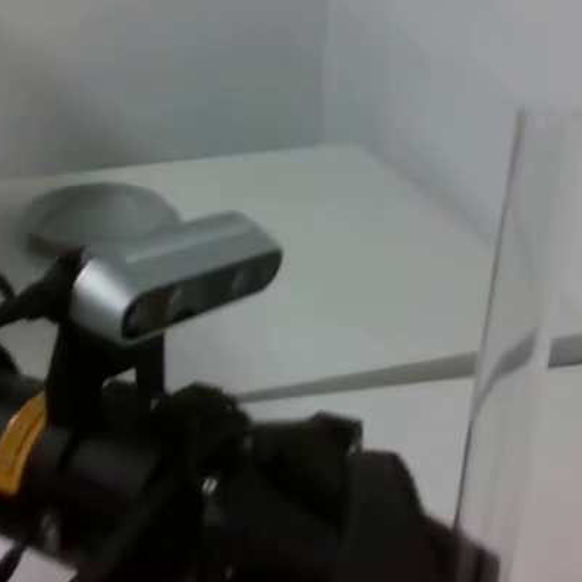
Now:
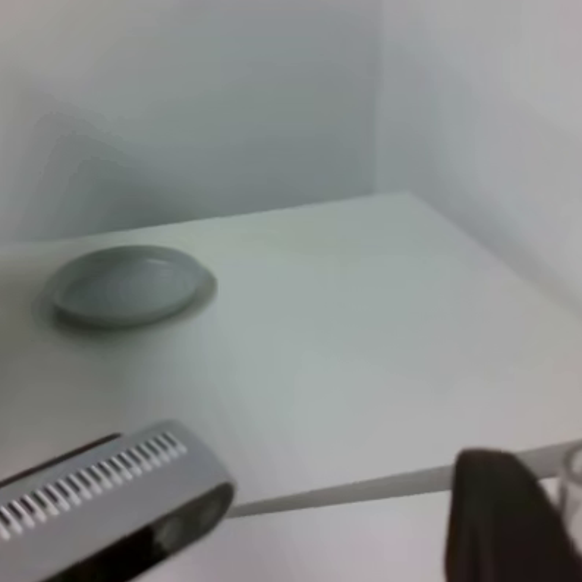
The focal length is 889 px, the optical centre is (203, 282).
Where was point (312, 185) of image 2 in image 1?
[262, 138]
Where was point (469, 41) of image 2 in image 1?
[413, 4]
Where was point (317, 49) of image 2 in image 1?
[271, 8]
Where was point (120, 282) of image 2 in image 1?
[92, 214]
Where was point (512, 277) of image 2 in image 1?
[445, 217]
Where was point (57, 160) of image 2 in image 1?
[22, 105]
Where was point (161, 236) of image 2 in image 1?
[129, 175]
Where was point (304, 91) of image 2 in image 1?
[257, 48]
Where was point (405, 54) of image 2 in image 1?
[353, 16]
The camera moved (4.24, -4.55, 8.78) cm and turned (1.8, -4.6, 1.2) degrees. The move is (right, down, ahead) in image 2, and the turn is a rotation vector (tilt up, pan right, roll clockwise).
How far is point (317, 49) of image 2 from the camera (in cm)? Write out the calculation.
Same point in image 1: (271, 8)
Lens distortion: small
With the camera's turn undone = (271, 8) rotated by (-1.8, 4.6, -1.2) degrees = (337, 34)
Disparity in x = 337 − 317 = 20 px
Pixels from centre = 337 − 203 = 134 px
Depth = (focal length × move right − pixels from centre × move ahead) ÷ disparity = (889 × 4.24 − 134 × 8.78) ÷ 20 = (3769.36 − 1176.52) ÷ 20 = 2592.84 ÷ 20 = 129.6 cm
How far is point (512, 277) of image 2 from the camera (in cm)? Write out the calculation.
Same point in image 1: (445, 217)
Lens distortion: small
With the camera's turn undone = (445, 217) rotated by (-1.8, 4.6, -1.2) degrees = (522, 238)
Disparity in y = 238 − 277 = -39 px
Pixels from centre = 238 − 282 = -44 px
Depth = (focal length × move down − pixels from centre × move ahead) ÷ disparity = (889 × (-4.55) − (-44) × 8.78) ÷ (-39) = (-4044.95 − (-386.32)) ÷ (-39) = -3658.63 ÷ (-39) = 93.8 cm
